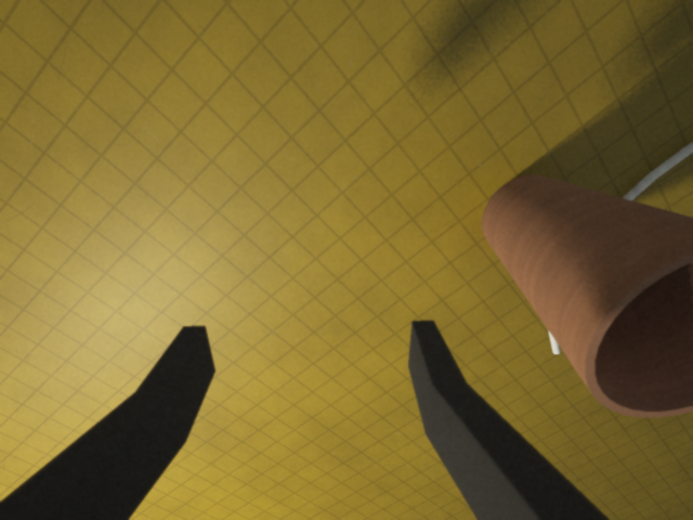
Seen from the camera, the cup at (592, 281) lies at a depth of 11.2 centimeters.
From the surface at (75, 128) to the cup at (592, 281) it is 22.7 centimeters.
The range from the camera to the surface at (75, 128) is 17.4 centimeters.
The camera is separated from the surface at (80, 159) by 18.1 centimeters.
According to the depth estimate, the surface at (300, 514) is 33.0 centimeters from the camera.
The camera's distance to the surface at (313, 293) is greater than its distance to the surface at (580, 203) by 8.1 centimeters.
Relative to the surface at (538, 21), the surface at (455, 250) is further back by 5.1 centimeters.
